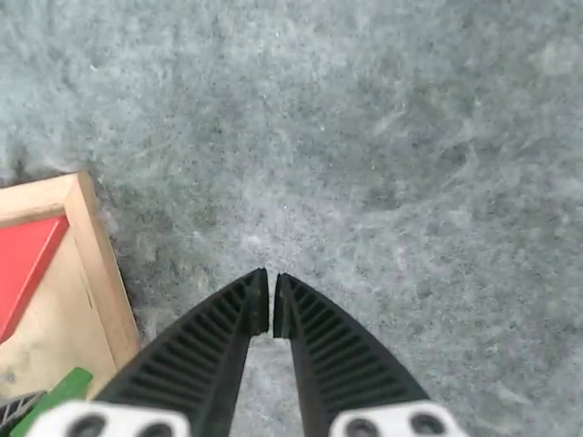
Quick check: how far is the spot at (484, 79) from the spot at (253, 238)? Answer in centimetres. Round it.
11 cm

What's the depth of the spot at (253, 238) in this frame? Answer in centimetres. Round it.
18 cm

Estimate depth: the spot at (32, 95). Answer in centimetres. Round it.
17 cm

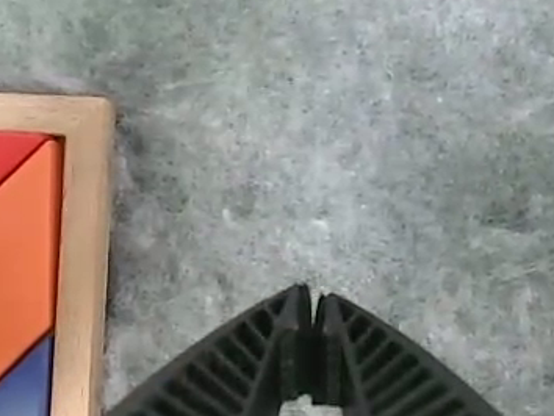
Quick check: how far is the spot at (97, 269) from the spot at (3, 41)? Answer in centimetres. Round it.
7 cm

What's the depth of the spot at (313, 69) in this frame? Answer in centimetres. Round it.
20 cm

Estimate depth: the spot at (3, 41). Answer in centimetres. Round it.
21 cm

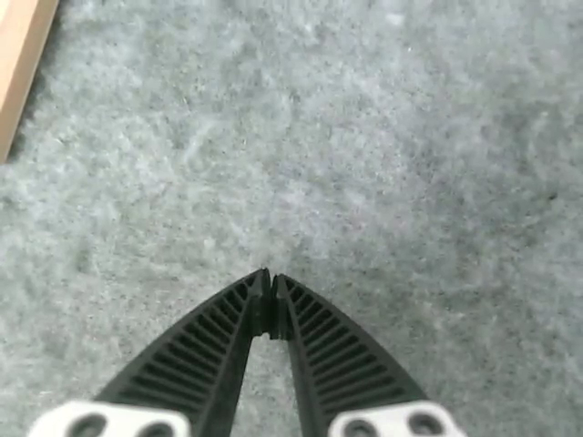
Quick check: how far is the spot at (142, 319) from the spot at (261, 116)? Answer in centimetres. Round it.
8 cm

What's the depth of the spot at (281, 244) in this frame? Answer in centimetres. Round it.
14 cm

Estimate depth: the spot at (142, 319). Answer in centimetres. Round it.
14 cm

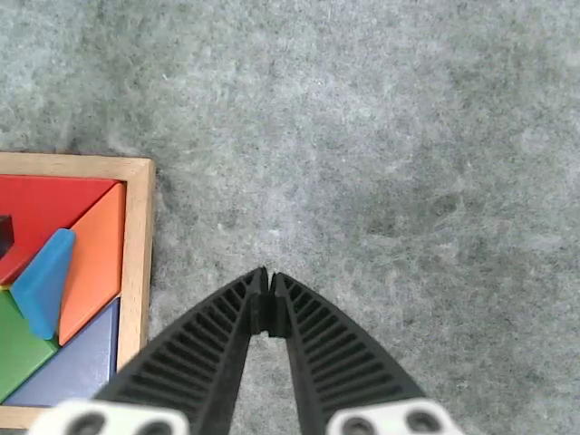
Quick check: how far is the spot at (137, 41) from the spot at (50, 21)? Answer in centimetres. Round it.
4 cm

What's the depth of the spot at (137, 41) in this frame? Answer in centimetres. Round it.
20 cm

Estimate depth: the spot at (50, 21). Answer in centimetres. Round it.
20 cm

